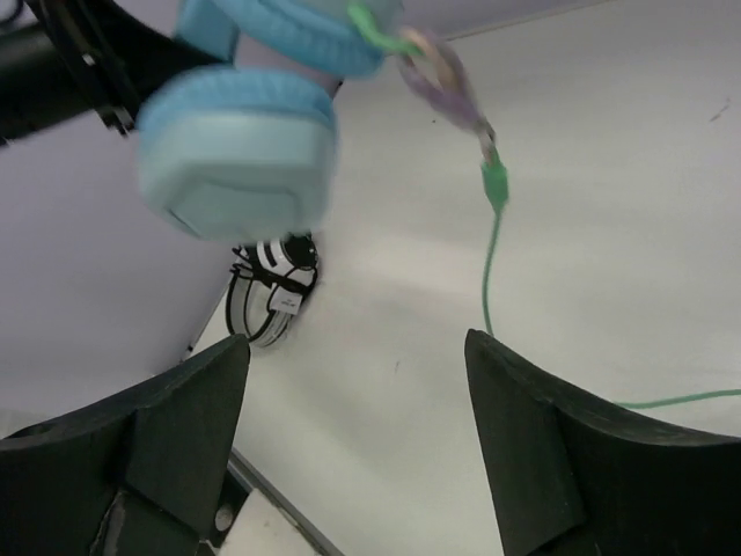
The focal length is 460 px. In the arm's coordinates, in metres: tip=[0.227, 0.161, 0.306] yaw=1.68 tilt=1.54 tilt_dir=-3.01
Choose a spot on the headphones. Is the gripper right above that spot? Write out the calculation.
Headphones: pixel (237, 141)
Spot straight below the gripper: (601, 496)
Offset right in the picture ~ -0.021 m
Offset up in the picture ~ 0.073 m
Picture right, in the arm's axes = (cos(yaw), sin(yaw)) = (cos(1.68), sin(1.68)) = (-0.109, 0.994)
Picture up, in the arm's axes = (-sin(yaw), cos(yaw)) = (-0.994, -0.109)
Move = offset right * picture right + offset up * picture up = -0.021 * (-0.109, 0.994) + 0.073 * (-0.994, -0.109) = (-0.070, -0.029) m
Goal = tip + move = (0.227, 0.161) + (-0.070, -0.029) = (0.157, 0.132) m
Length of the move = sqrt((-0.070)**2 + (-0.029)**2) = 0.076 m
Lined up (within 0.02 m)? 0.076 >= 0.02, so no
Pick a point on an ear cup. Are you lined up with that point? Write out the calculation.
Ear cup: pixel (313, 31)
Spot straight below the gripper: (601, 496)
Offset right in the picture ~ 0.011 m, ignoring height (the point only appears left of the landing spot because of the viewpoint)
Offset up in the picture ~ 0.124 m
Picture right, in the arm's axes = (cos(yaw), sin(yaw)) = (cos(1.68), sin(1.68)) = (-0.109, 0.994)
Picture up, in the arm's axes = (-sin(yaw), cos(yaw)) = (-0.994, -0.109)
Move = offset right * picture right + offset up * picture up = 0.011 * (-0.109, 0.994) + 0.124 * (-0.994, -0.109) = (-0.124, -0.003) m
Goal = tip + move = (0.227, 0.161) + (-0.124, -0.003) = (0.103, 0.158) m
Length of the move = sqrt((-0.124)**2 + (-0.003)**2) = 0.124 m
Lined up (within 0.02 m)? 0.124 >= 0.02, so no
